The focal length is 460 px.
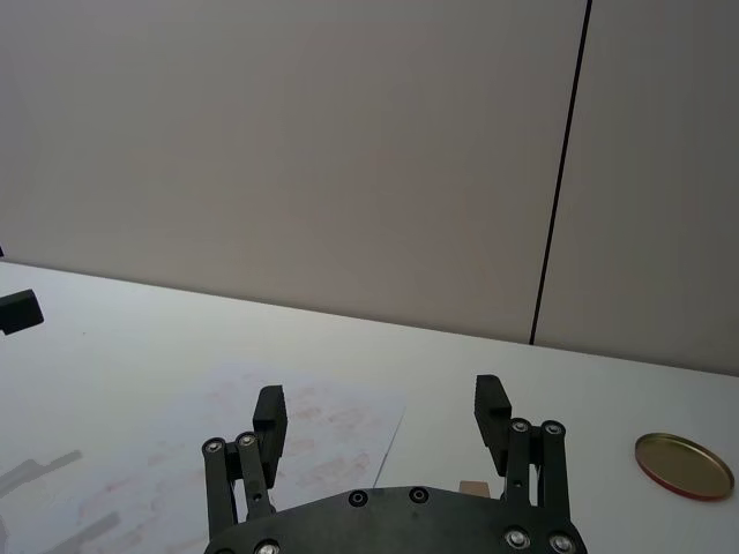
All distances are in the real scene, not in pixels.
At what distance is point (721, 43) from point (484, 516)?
46.1 cm

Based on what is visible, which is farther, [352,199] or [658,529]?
[352,199]

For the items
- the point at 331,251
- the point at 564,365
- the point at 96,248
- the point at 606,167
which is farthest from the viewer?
the point at 96,248

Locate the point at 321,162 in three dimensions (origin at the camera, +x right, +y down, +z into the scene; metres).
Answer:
(-0.052, -0.130, 0.513)

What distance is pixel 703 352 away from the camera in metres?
0.47

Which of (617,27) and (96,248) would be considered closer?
(617,27)

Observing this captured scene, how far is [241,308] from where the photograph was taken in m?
0.59

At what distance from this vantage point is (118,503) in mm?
316

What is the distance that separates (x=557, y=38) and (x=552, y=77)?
33 millimetres

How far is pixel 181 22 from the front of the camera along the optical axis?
0.50 metres

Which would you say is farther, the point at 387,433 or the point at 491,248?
the point at 491,248

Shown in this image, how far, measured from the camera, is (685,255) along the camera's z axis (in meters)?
0.45

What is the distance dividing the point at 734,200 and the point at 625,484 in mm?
280

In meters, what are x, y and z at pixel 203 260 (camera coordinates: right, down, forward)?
(-0.220, -0.023, 0.611)

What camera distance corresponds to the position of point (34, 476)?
13.32 inches

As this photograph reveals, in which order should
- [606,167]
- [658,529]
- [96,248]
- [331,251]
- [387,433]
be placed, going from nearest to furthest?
[658,529], [387,433], [606,167], [331,251], [96,248]

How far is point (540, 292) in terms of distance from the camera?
1.650 ft

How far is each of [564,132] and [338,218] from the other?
254mm

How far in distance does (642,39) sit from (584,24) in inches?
1.97

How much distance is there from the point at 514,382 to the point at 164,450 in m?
0.33

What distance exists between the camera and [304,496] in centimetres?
32.5

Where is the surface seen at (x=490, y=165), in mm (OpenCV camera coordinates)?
(125, -114, 464)

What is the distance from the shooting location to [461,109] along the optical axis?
1.481 ft
